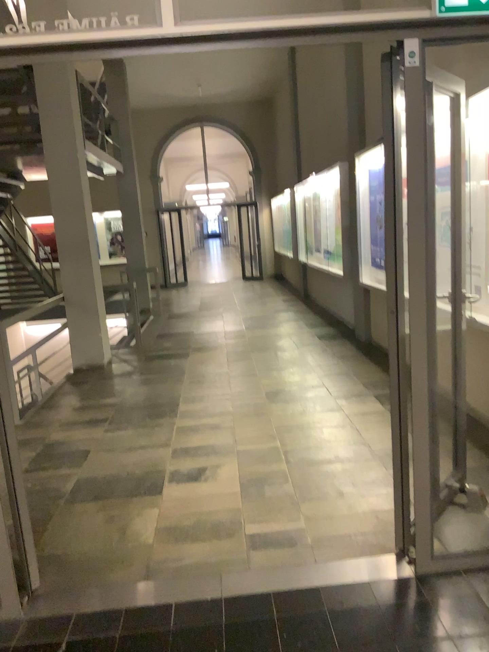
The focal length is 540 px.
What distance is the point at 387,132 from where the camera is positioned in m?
2.13

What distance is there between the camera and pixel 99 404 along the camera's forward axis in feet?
15.4

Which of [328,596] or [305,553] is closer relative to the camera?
[328,596]

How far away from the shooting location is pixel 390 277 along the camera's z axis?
2.25 metres

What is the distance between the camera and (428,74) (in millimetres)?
2566

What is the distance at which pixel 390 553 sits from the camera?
8.03ft

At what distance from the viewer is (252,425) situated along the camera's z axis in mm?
4070

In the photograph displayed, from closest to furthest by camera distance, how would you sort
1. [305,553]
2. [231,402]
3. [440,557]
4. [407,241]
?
[407,241] → [440,557] → [305,553] → [231,402]

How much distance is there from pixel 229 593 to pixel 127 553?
600 mm

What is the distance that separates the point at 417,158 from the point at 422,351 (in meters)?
0.76

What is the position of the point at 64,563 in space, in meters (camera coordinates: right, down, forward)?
(-0.84, 1.14, 2.53)

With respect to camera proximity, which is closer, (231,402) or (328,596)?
(328,596)

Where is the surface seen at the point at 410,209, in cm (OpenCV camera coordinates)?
(63, -42, 207)

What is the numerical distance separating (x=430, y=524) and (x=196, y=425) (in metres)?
2.19

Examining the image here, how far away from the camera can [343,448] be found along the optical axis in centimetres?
357

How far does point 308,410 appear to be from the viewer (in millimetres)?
4277

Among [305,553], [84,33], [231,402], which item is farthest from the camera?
[231,402]

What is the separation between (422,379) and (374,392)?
2.48 m

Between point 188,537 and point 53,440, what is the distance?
1.82 metres

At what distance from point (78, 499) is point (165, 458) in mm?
645

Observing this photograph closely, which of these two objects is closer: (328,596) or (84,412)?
(328,596)

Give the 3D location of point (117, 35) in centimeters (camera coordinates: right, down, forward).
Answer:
(-43, -97, 186)

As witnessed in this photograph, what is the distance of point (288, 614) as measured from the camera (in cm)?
208
